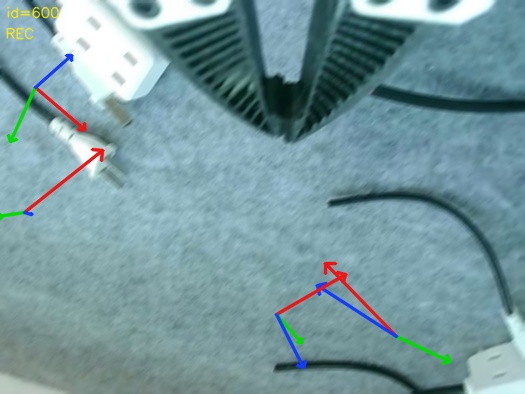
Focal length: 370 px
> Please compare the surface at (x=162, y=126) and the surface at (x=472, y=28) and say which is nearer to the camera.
The surface at (x=472, y=28).
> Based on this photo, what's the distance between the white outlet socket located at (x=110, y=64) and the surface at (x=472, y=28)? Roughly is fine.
0.16 m.
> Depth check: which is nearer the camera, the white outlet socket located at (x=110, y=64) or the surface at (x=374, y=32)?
The surface at (x=374, y=32).
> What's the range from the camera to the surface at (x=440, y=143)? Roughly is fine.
0.18 m.
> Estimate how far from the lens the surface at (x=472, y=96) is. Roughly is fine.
0.16 m.
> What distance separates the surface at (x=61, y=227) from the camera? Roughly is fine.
0.28 m.
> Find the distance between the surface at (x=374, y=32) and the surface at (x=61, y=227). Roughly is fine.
0.26 m.
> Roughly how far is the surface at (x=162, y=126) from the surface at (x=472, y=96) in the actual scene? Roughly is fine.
0.16 m.
